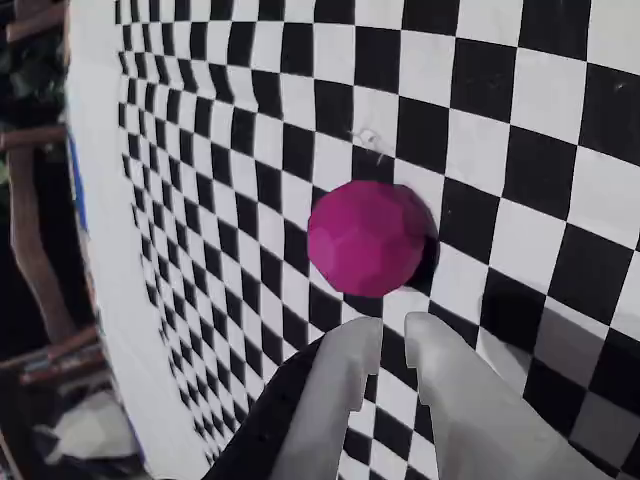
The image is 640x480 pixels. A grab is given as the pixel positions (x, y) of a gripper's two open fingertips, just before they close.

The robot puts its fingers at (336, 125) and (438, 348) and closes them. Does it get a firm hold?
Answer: Yes

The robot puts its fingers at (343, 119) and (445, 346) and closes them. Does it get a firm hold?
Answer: Yes

